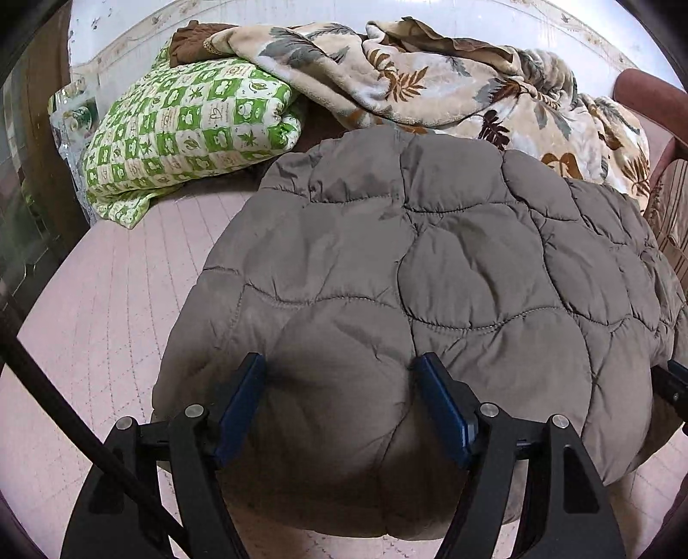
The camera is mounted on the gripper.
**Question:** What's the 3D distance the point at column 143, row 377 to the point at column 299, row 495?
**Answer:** 19.1cm

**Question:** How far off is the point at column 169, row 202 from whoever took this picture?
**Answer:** 40.1cm

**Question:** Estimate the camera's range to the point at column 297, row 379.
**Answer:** 10.4cm

